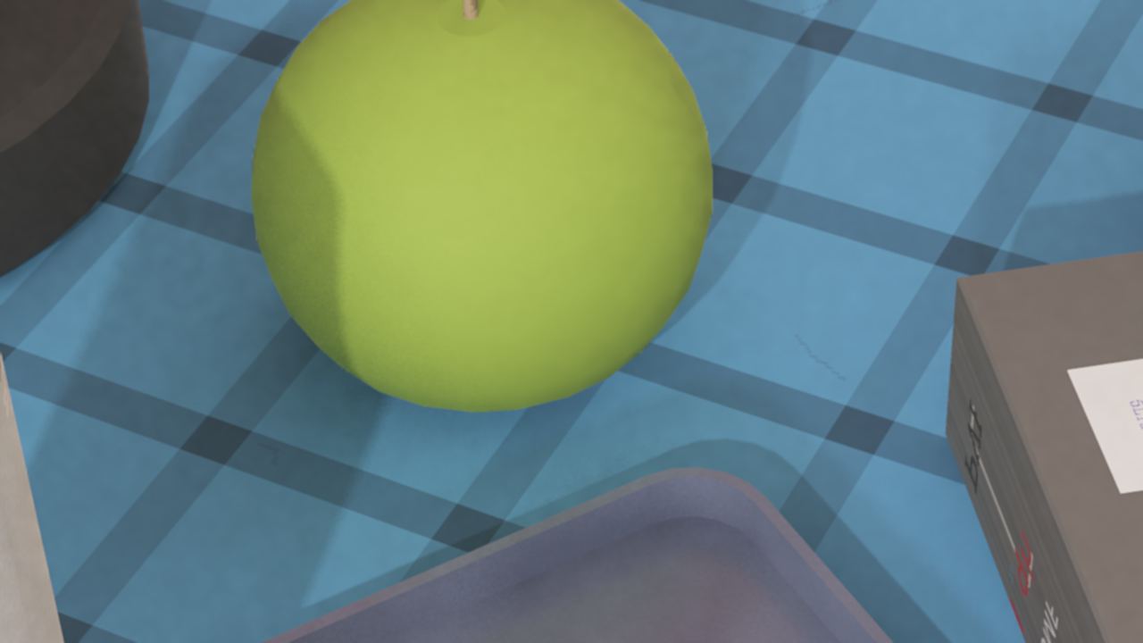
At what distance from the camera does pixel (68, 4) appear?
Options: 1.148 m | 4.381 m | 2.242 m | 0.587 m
0.587 m
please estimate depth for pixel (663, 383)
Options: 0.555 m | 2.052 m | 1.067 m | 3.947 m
0.555 m
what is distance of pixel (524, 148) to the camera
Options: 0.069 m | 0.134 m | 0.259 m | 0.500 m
0.500 m
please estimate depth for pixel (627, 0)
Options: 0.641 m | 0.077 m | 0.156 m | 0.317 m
0.641 m
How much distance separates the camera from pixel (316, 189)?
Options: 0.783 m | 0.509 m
0.509 m
